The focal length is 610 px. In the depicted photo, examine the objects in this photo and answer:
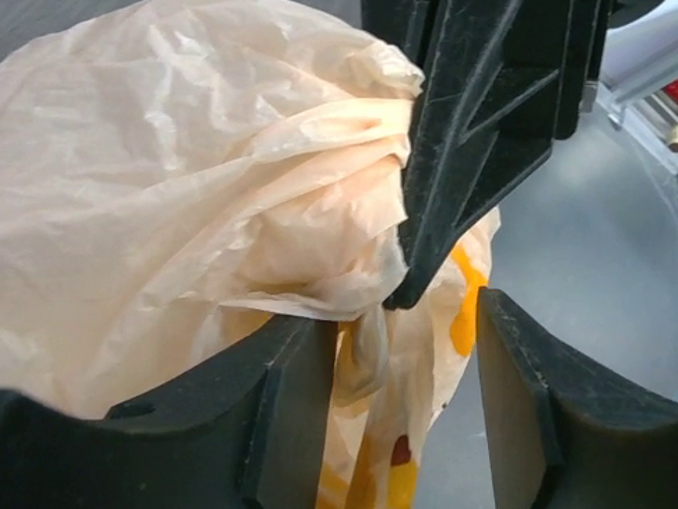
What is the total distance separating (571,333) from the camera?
543 millimetres

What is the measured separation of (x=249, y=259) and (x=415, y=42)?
0.058m

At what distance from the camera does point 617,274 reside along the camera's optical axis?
1.991 feet

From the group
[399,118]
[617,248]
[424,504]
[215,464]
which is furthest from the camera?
[617,248]

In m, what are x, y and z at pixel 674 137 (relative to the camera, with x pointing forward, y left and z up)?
(0.754, -0.451, 0.156)

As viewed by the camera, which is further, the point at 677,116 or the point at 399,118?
the point at 677,116

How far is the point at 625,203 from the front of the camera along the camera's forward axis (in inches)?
25.81

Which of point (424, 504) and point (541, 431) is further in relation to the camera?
point (424, 504)

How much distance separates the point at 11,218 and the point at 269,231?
0.154ft

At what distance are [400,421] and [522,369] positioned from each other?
0.202ft

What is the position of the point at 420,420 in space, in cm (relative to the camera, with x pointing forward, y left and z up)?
(14.8, -2.0, -4.0)

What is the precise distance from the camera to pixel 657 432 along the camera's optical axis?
4.1 cm

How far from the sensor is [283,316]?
0.390 ft

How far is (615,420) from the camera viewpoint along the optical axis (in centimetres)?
6.4

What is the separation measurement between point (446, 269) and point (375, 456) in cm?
4.8

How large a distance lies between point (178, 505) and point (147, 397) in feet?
0.091

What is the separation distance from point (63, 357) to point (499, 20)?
10.8 centimetres

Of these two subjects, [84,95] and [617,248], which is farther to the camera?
[617,248]

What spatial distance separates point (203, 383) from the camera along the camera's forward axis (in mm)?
88

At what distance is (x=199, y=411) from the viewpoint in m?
0.075

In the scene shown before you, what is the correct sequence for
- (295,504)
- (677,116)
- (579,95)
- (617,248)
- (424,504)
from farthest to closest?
(677,116), (617,248), (424,504), (579,95), (295,504)

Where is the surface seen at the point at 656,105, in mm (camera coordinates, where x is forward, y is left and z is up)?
(767, -433, 203)

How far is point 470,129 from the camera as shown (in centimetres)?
13.2
